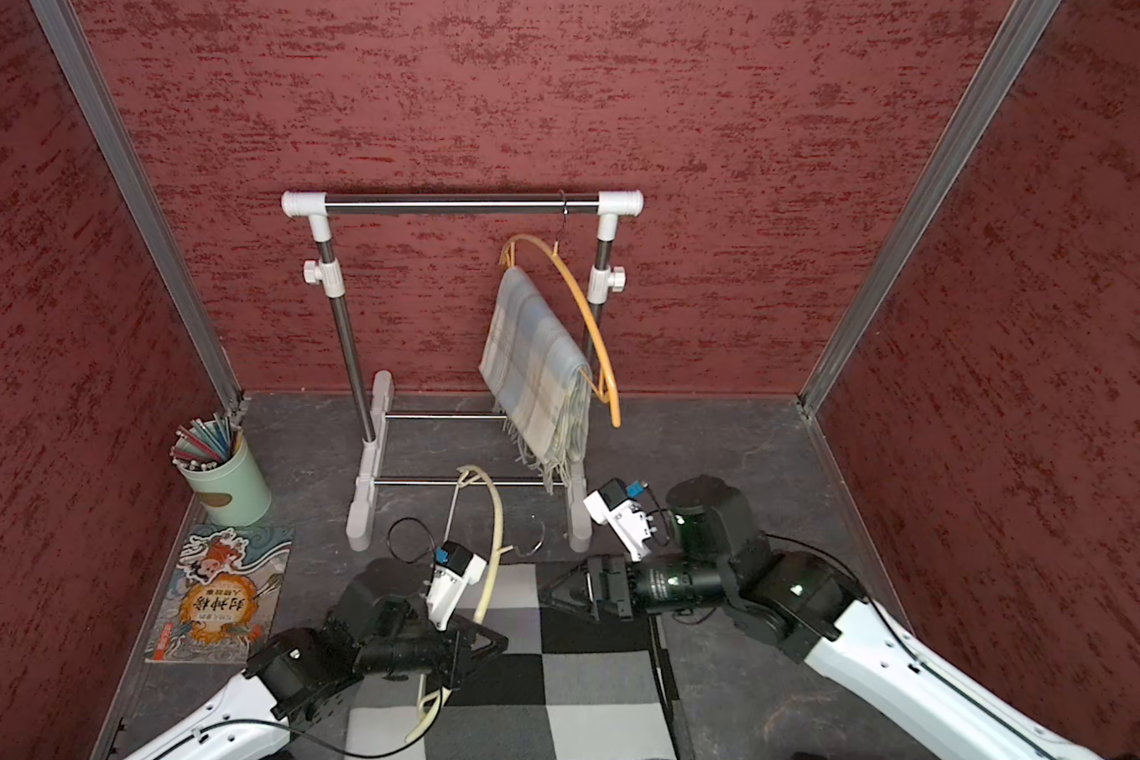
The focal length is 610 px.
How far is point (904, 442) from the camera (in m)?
0.996
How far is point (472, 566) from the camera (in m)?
0.678
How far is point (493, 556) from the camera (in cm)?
73.8
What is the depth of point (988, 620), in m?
0.827
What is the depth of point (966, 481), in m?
0.869
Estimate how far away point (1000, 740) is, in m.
0.423
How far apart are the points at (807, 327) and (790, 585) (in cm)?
80.0
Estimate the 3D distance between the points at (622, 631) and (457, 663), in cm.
36.6
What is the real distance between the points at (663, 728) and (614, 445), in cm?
50.8
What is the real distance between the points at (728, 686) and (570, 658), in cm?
22.8
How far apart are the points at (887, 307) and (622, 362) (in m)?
0.458
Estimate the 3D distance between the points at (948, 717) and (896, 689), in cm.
3.4
